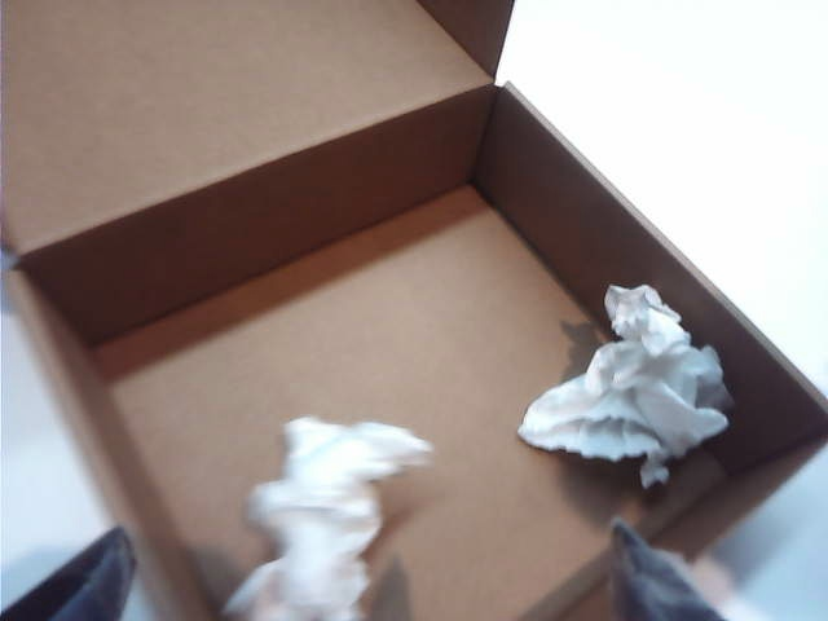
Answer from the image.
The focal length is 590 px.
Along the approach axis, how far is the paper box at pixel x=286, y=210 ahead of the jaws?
0.163 m.

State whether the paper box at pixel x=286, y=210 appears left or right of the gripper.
Left, as far as I can tell.

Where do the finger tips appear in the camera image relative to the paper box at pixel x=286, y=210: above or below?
The finger tips appear below the paper box at pixel x=286, y=210 in the camera image.

